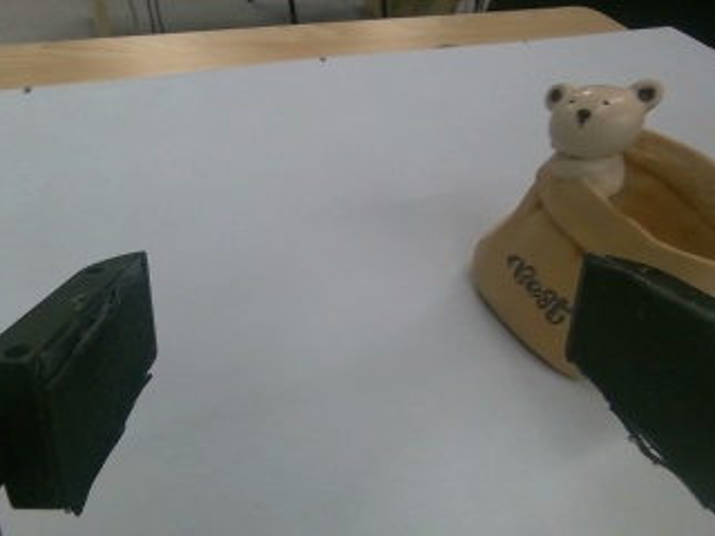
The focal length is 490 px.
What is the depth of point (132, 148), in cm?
27.0
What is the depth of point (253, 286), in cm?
21.7
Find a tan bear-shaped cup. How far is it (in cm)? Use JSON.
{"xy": [631, 197], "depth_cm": 20.8}
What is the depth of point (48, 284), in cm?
20.5
